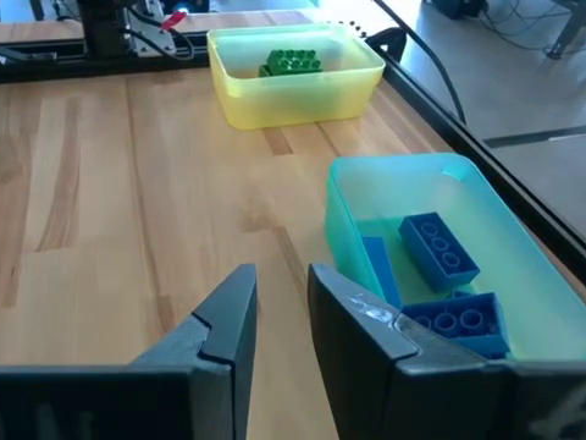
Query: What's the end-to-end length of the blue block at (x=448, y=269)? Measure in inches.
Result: 2.7
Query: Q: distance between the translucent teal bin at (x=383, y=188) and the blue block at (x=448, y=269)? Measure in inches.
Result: 3.3
